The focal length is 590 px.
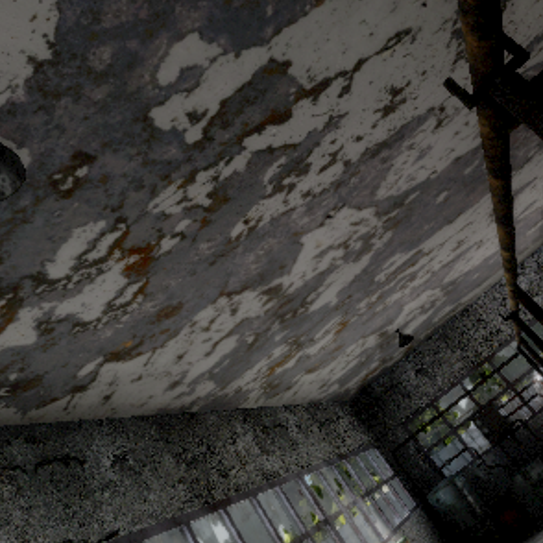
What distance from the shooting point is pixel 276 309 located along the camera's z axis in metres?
10.3

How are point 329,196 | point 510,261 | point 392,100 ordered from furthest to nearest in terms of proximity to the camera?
point 329,196, point 392,100, point 510,261

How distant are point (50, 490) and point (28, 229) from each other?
4.11m

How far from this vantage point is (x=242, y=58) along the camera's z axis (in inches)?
195

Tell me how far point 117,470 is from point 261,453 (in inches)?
197

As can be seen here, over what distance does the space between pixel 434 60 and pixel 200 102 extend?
3.26m

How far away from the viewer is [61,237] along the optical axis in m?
5.47

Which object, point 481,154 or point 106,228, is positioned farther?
point 481,154

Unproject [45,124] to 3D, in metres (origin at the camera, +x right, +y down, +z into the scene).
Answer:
(-1.68, -1.10, 4.33)

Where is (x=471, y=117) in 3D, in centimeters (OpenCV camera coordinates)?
(303, -235, 877)

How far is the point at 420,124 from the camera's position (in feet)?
26.1

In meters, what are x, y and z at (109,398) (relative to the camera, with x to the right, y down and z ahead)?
(-2.44, 1.89, 9.13)

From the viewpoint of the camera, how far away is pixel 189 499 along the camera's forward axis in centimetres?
1003

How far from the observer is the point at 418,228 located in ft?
37.6

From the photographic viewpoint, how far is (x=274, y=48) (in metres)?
5.10

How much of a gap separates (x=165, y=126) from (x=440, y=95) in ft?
13.7

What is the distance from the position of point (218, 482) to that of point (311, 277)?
4.22 meters

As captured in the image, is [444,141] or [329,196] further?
[444,141]

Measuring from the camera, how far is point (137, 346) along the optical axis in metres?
8.27

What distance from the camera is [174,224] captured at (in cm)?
639

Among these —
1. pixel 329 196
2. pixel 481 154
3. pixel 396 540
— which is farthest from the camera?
pixel 396 540

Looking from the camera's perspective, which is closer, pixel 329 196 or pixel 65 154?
pixel 65 154

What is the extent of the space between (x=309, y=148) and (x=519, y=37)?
3.44 m
